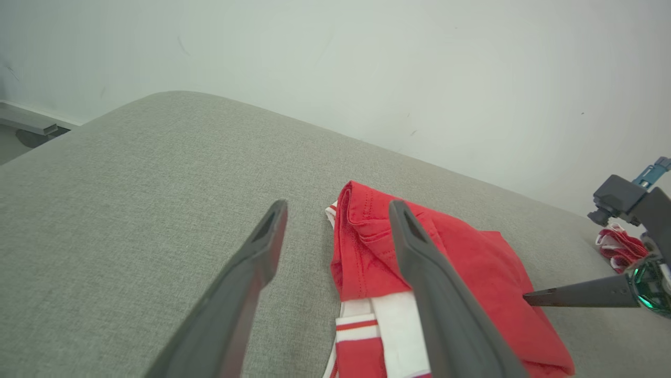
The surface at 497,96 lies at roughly 59 cm from the camera.
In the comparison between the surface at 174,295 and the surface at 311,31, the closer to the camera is the surface at 174,295.
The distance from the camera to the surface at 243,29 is 54 cm.
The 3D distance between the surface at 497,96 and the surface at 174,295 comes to 71 cm.
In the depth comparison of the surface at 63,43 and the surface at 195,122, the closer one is the surface at 195,122.
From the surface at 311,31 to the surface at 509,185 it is 66 cm.
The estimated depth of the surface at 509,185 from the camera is 71 cm.
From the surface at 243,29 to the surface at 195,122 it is 31 cm.
